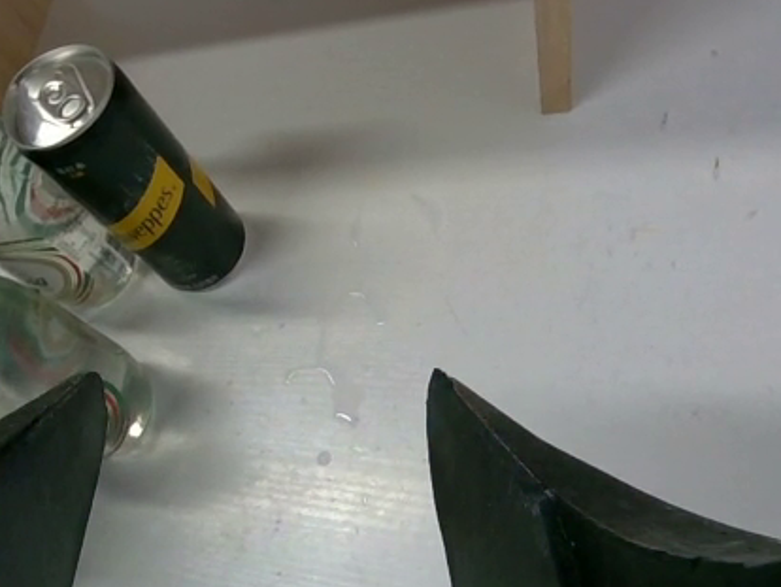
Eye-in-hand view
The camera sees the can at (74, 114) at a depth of 30.3 centimetres.
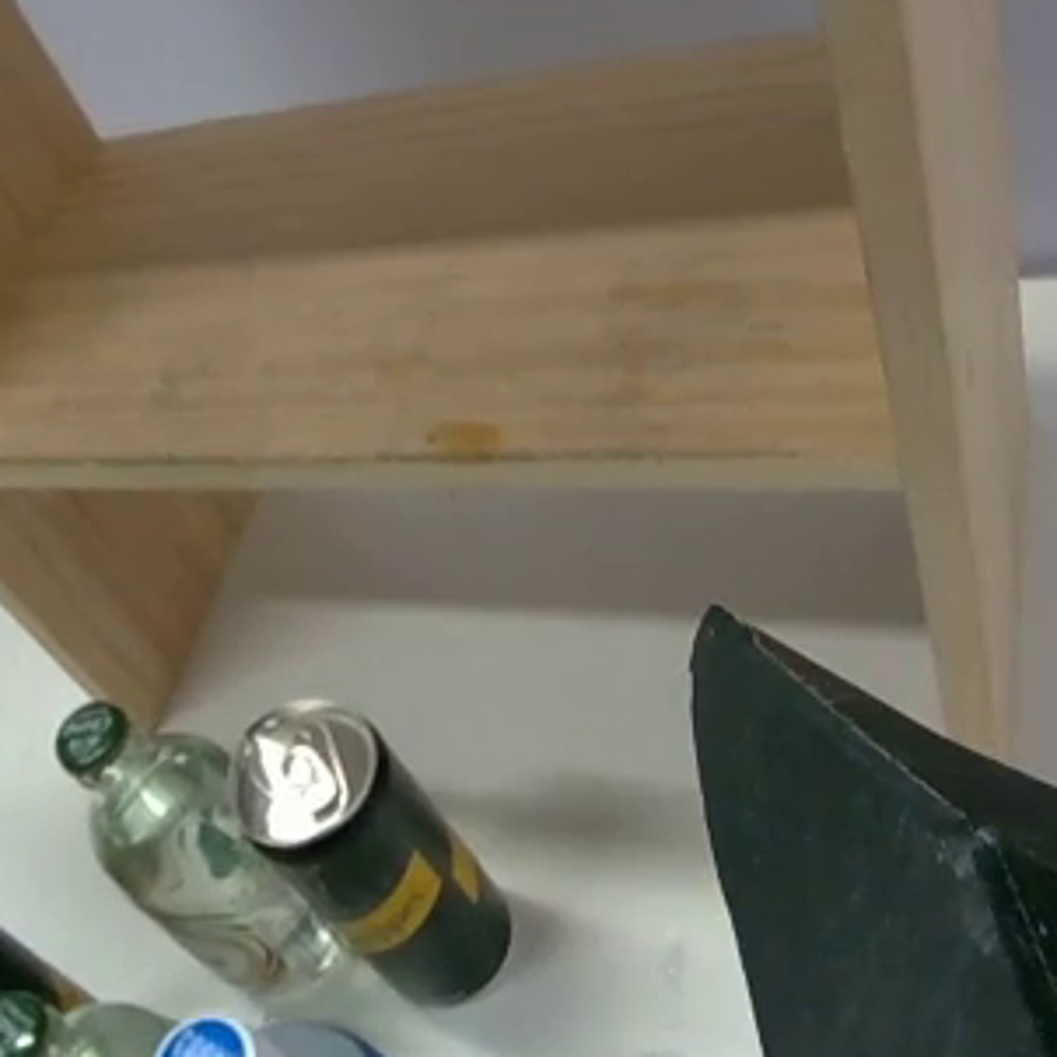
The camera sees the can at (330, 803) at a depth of 43.9 centimetres.
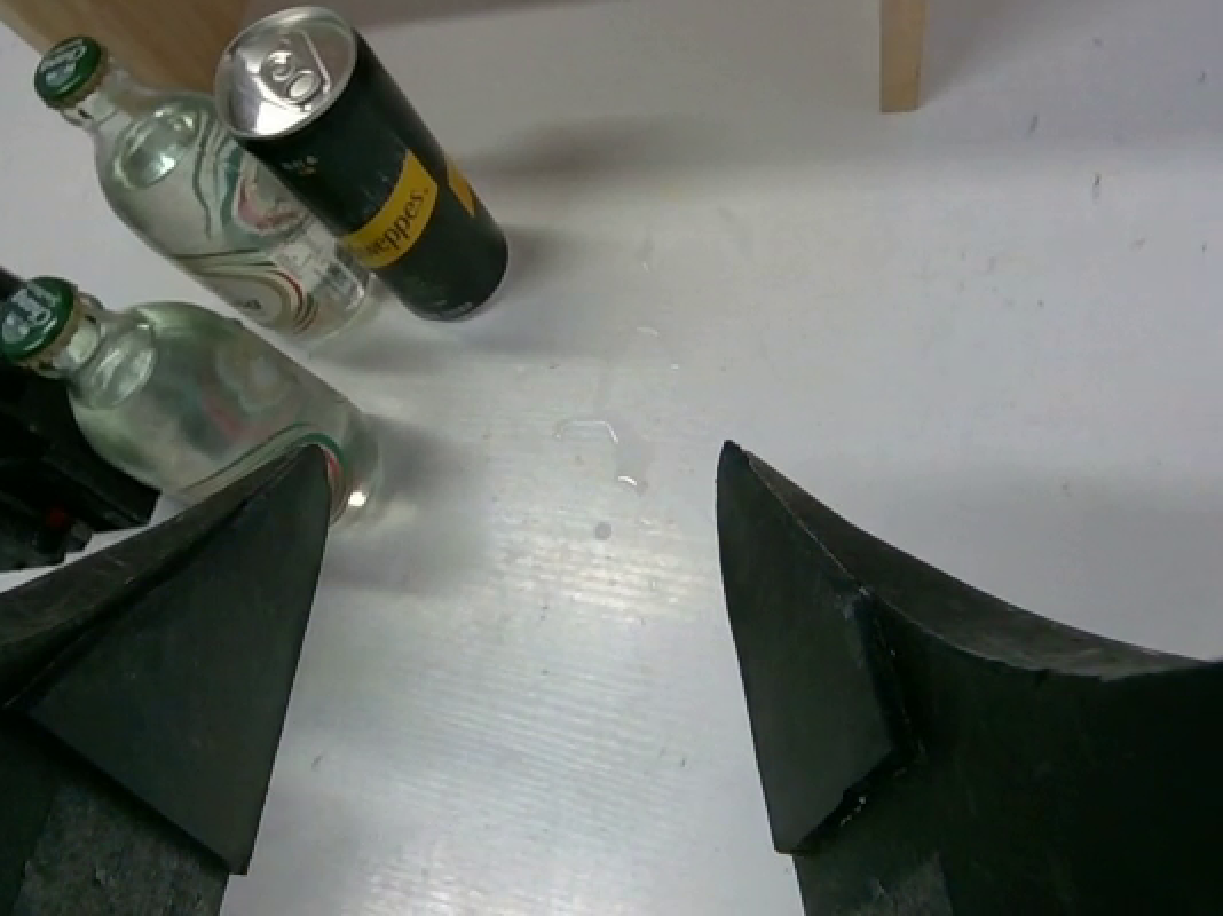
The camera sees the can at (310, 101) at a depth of 29.1 centimetres.
